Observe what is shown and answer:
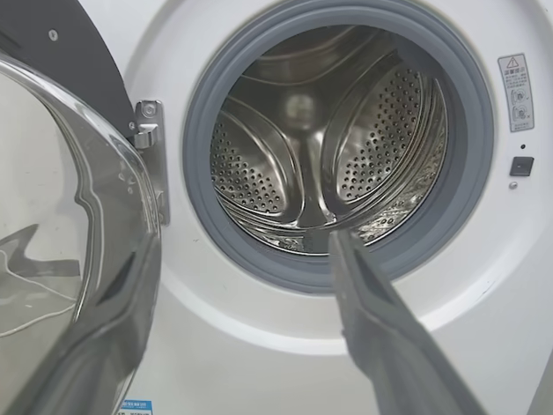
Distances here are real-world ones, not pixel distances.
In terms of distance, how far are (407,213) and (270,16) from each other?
0.29 meters

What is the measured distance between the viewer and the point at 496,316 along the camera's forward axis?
0.56 meters

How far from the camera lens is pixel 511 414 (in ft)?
2.06

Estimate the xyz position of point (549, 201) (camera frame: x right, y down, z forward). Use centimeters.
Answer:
(30.9, -0.7, 50.4)

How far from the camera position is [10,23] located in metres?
0.28

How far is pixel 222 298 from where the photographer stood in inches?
21.63

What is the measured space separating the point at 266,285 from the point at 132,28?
32.6 cm

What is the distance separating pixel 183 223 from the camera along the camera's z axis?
0.51 meters

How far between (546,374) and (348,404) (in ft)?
1.70

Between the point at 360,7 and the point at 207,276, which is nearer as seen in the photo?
the point at 360,7

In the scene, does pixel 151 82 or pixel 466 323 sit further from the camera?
pixel 466 323

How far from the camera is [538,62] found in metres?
0.46

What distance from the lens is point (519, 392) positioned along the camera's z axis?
0.61 m

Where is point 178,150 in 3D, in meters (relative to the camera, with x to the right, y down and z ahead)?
(-0.109, -0.063, 0.478)

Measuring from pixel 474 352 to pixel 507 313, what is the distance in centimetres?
7.0

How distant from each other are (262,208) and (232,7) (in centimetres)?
50.6

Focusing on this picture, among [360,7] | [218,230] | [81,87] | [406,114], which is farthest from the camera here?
[406,114]

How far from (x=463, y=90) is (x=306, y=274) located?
0.893 feet

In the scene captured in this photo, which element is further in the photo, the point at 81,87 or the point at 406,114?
the point at 406,114

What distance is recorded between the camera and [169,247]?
51.9 centimetres

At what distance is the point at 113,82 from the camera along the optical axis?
36.7 cm

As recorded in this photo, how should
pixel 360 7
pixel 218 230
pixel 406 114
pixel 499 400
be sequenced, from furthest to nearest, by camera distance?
1. pixel 406 114
2. pixel 499 400
3. pixel 218 230
4. pixel 360 7

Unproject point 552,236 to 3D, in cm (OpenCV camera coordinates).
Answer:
(31.9, 3.4, 51.4)
